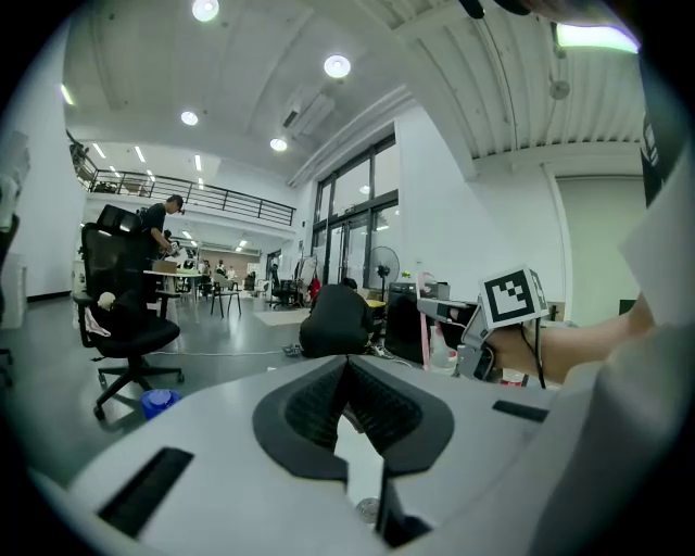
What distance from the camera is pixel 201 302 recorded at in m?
3.374

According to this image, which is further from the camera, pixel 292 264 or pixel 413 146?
pixel 292 264

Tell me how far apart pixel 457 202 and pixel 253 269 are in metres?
7.310

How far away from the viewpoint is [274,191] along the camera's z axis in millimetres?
5874

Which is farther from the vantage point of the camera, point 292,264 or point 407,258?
point 292,264

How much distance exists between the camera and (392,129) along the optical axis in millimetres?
3276

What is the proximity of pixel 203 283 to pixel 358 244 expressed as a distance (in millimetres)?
4906

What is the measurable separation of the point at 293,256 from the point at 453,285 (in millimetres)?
5308

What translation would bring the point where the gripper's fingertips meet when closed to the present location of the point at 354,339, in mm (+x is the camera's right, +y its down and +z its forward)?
(68, 451, 1113)

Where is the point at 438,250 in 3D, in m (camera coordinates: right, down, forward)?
(1.415, -0.364, 2.294)

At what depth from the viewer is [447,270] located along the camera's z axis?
2.167 m

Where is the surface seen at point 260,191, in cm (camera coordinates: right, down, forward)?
(-321.4, -314.7, 549.8)

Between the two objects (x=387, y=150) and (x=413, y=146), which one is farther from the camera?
(x=387, y=150)

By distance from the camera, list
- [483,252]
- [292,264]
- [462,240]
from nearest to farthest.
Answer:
[483,252], [462,240], [292,264]

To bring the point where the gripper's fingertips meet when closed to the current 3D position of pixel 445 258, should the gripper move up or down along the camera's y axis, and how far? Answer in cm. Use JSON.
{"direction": "up", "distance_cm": 27.9}

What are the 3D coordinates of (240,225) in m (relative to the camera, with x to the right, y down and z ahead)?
(-3.606, -1.699, 5.050)

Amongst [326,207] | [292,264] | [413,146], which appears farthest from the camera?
[292,264]

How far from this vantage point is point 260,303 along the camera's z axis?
4.648 m

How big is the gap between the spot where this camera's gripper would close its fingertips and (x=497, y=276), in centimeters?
19.1

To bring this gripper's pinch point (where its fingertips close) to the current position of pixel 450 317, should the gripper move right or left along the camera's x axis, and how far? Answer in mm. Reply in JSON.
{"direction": "right", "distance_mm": 150}

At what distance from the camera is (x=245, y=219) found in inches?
200.76

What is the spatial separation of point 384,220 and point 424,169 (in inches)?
52.81

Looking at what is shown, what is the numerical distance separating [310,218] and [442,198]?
4.492 meters

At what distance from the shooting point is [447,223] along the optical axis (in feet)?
7.165

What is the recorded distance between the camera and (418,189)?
2.557 metres

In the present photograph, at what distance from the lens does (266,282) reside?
6.466 metres

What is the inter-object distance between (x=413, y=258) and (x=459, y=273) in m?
0.770
